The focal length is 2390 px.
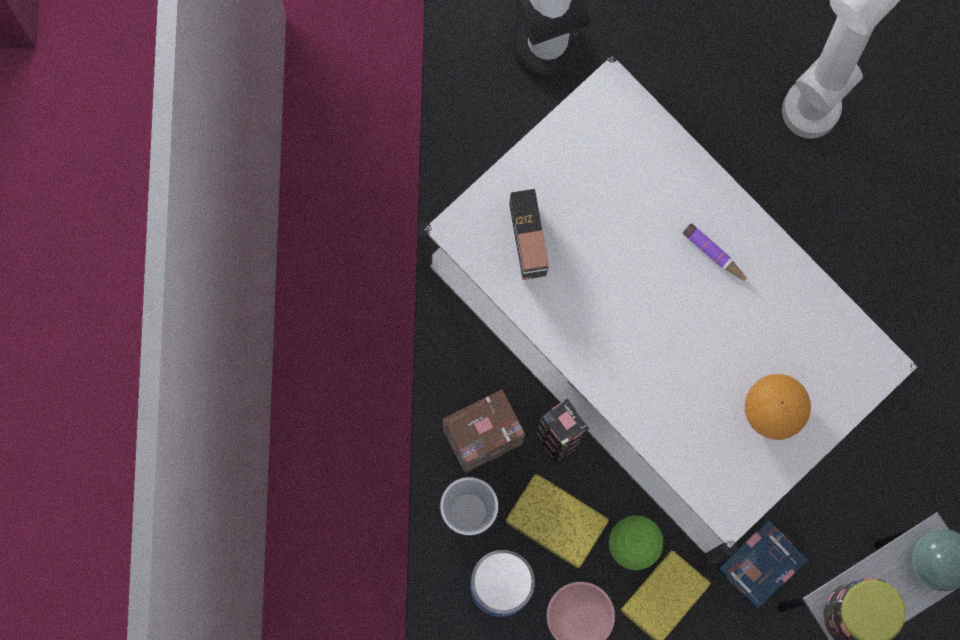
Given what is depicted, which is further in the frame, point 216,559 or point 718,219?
point 216,559

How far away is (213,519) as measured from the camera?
2974mm

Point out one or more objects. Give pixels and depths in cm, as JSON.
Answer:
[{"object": "box", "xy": [528, 234], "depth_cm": 267.7}, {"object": "marker", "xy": [713, 251], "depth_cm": 272.8}]

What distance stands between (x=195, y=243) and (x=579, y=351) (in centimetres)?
45.2

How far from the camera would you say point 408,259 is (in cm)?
388.8

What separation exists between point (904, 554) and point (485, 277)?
565 millimetres

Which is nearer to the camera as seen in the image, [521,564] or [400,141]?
[521,564]

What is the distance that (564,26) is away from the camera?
2815mm

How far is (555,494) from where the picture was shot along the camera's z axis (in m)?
2.874

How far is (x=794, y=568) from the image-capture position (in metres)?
2.873

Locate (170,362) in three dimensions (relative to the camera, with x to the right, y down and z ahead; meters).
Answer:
(-0.322, 0.044, 2.483)

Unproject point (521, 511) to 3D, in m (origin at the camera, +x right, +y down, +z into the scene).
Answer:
(0.050, 0.230, 2.871)

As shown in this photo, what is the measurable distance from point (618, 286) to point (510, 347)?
0.236 metres

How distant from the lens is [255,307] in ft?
11.505

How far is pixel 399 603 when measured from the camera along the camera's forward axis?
380.0 cm

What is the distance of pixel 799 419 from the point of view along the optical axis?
104.55 inches

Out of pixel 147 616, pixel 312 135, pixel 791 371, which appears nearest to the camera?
pixel 147 616

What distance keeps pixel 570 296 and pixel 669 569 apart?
14.60 inches
